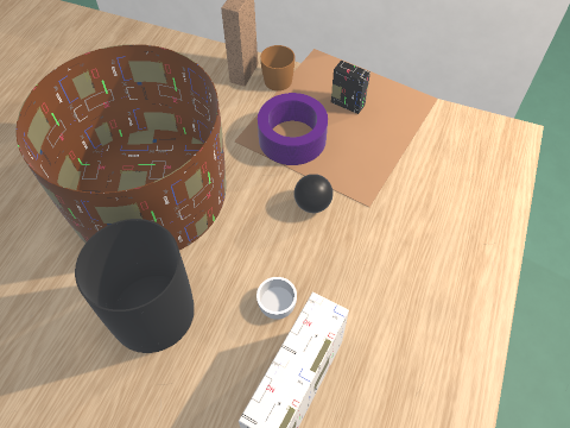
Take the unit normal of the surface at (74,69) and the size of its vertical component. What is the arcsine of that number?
1 degree
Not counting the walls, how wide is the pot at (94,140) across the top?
24.9 centimeters
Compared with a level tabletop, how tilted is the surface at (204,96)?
89 degrees
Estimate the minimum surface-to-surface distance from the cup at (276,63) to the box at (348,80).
7.5 centimeters
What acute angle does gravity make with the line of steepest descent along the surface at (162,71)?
1 degree
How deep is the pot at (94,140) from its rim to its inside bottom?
17.0 centimeters
